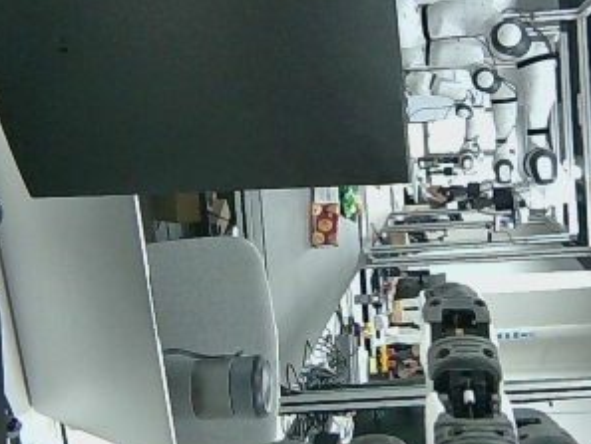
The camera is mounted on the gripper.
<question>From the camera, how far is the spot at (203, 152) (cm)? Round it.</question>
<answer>71</answer>
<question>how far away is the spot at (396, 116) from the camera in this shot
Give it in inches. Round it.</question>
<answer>26</answer>
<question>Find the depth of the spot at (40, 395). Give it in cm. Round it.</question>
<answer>92</answer>
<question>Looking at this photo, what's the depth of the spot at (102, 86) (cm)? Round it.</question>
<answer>71</answer>
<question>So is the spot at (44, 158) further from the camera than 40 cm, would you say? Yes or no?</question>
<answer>Yes.</answer>
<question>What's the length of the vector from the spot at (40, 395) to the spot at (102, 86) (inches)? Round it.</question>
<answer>14</answer>
